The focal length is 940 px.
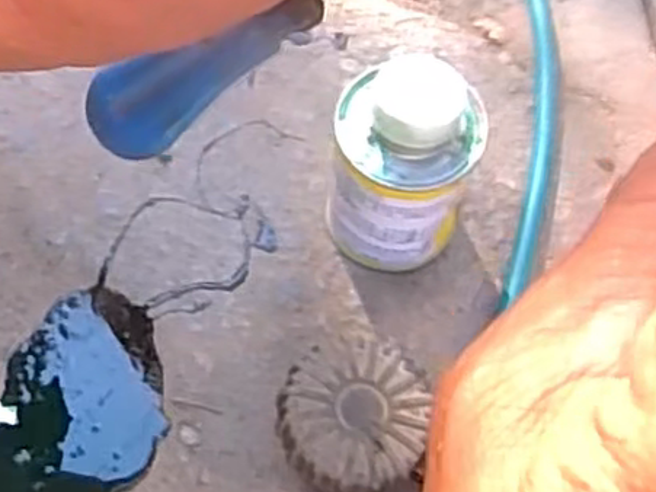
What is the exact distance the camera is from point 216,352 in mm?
467

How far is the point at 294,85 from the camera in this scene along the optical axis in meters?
0.535

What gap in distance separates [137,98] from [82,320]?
10.31 inches

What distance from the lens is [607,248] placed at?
0.404 feet

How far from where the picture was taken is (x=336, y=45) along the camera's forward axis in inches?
21.69

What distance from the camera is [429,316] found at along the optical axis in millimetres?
475

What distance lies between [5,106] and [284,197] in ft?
0.572

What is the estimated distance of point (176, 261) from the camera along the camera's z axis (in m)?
0.488

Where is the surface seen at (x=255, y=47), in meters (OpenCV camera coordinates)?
(-0.017, -0.046, 0.220)

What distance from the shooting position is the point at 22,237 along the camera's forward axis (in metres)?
0.498

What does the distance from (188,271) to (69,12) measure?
0.329 m

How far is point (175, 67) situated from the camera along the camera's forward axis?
0.229 metres

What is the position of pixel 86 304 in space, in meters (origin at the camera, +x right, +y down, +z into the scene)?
(-0.126, 0.031, 0.480)

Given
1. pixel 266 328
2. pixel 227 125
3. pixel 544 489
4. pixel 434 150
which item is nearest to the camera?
pixel 544 489

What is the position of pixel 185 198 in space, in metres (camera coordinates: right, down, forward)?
(-0.077, -0.026, 0.504)

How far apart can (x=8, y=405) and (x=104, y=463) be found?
58 millimetres

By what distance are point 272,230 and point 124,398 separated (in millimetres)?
117

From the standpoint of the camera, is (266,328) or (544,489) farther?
(266,328)

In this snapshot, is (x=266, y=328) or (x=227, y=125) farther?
(x=227, y=125)

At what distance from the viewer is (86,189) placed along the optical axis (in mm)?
505

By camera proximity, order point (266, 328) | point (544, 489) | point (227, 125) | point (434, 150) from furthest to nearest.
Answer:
point (227, 125)
point (266, 328)
point (434, 150)
point (544, 489)

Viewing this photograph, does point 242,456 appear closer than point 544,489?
No

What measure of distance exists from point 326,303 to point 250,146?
0.102m
